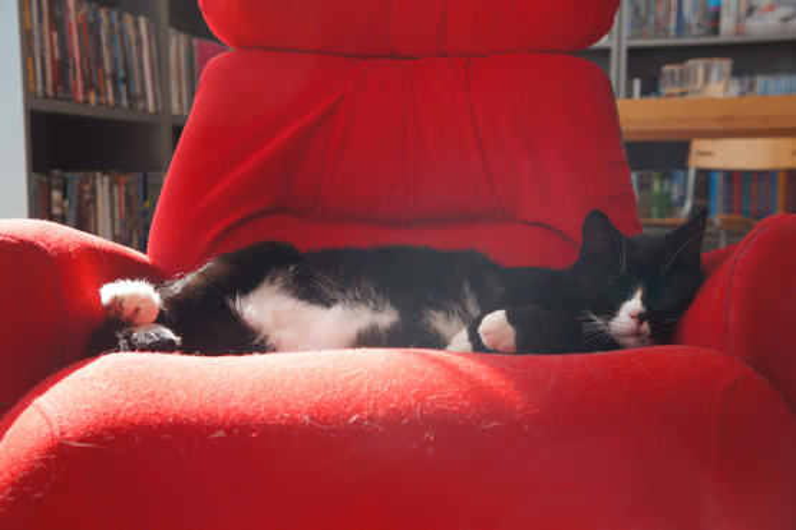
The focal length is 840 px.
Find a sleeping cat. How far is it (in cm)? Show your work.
Pixel: (416, 300)
Edges: (111, 313), (700, 283)
Size in the image = sqrt((700 - 111)^2 + (313 - 283)^2) = 590 px
Physical size ≈ 56.5 cm
Depth = focal length * physical size / size in the image = 840 * 56.5 / 590 = 80.4 cm
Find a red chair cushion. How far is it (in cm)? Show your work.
Pixel: (395, 154)
Edges: (171, 167), (618, 150)
Size in the image = sqrt((618 - 171)^2 + (167 - 150)^2) = 447 px
Physical size ≈ 49.1 cm
Depth = focal length * physical size / size in the image = 840 * 49.1 / 447 = 92.3 cm
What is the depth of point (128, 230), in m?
1.367
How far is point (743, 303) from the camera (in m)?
0.605
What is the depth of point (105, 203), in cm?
130.1
